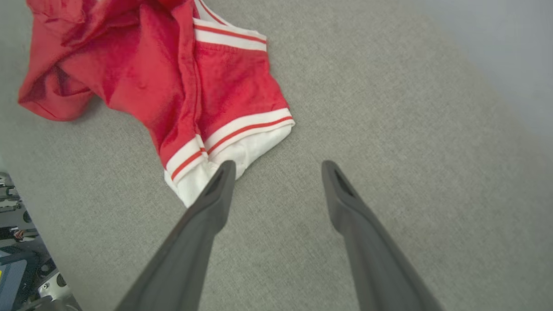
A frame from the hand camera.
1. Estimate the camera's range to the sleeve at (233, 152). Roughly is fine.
7 inches.
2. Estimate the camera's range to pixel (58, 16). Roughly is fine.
6 inches.
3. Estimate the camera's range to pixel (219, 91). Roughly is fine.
7 inches.
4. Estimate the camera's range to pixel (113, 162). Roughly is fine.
8 inches.
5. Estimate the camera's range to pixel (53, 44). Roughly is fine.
7 inches.
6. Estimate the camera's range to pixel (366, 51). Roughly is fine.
9 inches.
